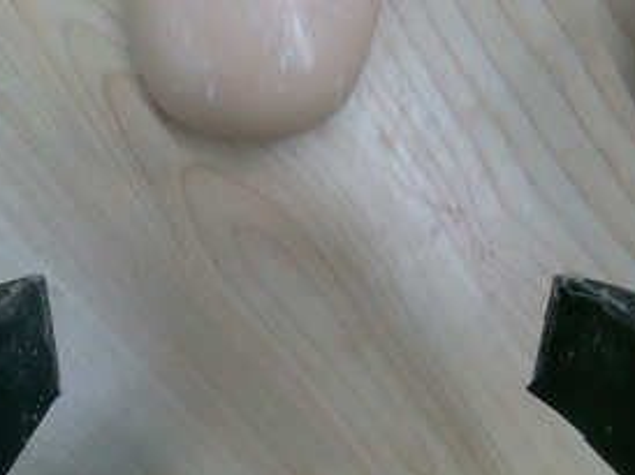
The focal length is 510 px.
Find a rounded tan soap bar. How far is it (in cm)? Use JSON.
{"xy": [249, 63], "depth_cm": 11.2}
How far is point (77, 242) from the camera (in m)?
0.14
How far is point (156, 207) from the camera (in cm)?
13.8
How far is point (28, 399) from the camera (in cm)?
7.7
